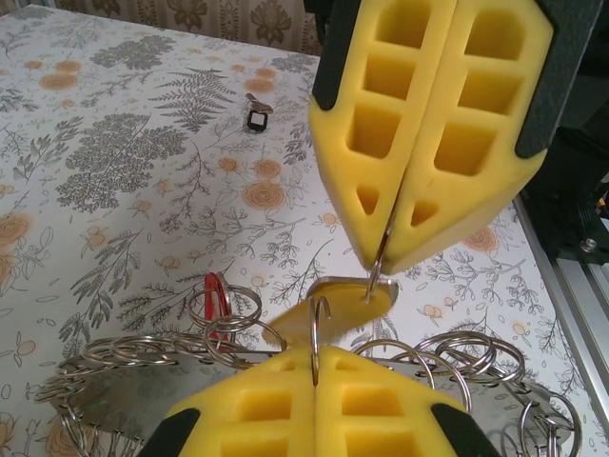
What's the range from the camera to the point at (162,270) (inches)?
Around 10.9 inches
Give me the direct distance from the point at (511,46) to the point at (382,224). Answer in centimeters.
Around 4.6 centimeters
